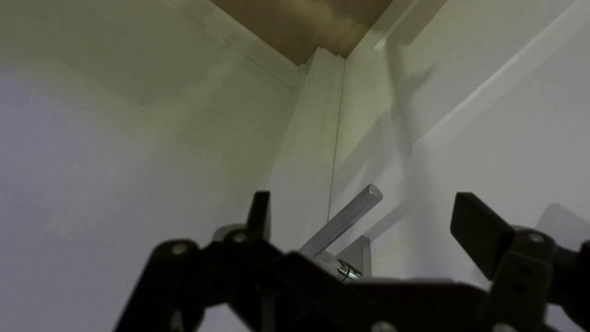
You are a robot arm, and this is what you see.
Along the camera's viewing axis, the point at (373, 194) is 296 mm out.
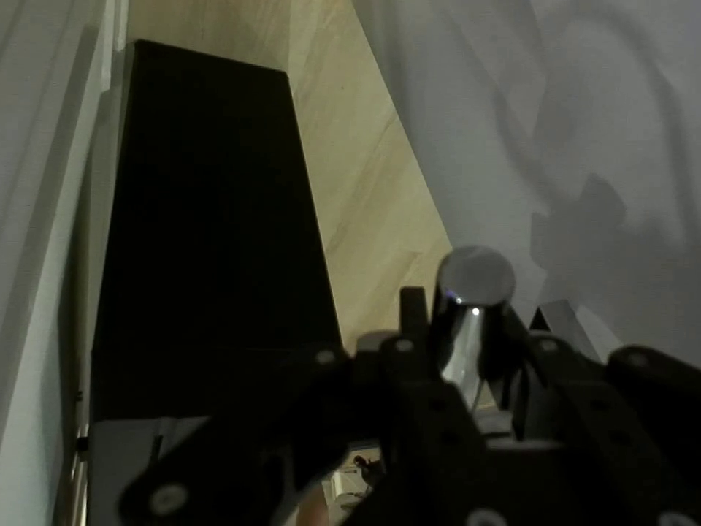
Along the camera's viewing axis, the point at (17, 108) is 333 mm out.
